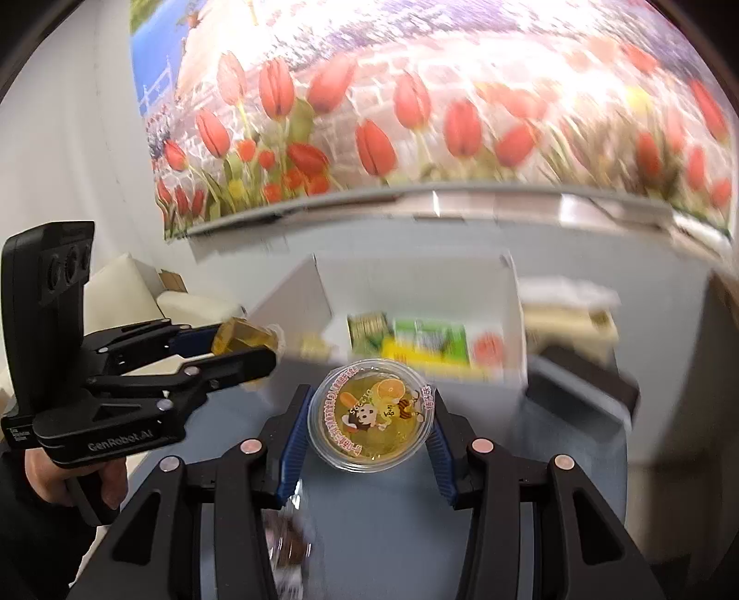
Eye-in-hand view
Q: Determine the distance from the spot at [482, 280] to the spot at [379, 365]. Give it in centimetres.
A: 28.5 cm
Q: Along the camera's viewing axis, how much farther is the spot at [506, 145] than the spot at [379, 365], in centimetres?
A: 20.9 cm
Q: Can you tell how far the spot at [482, 280] is from the camera, in centimetres?
A: 34.7 cm
Q: dist the spot at [297, 434] to the spot at [506, 145], in centimetres?
A: 44.1 cm
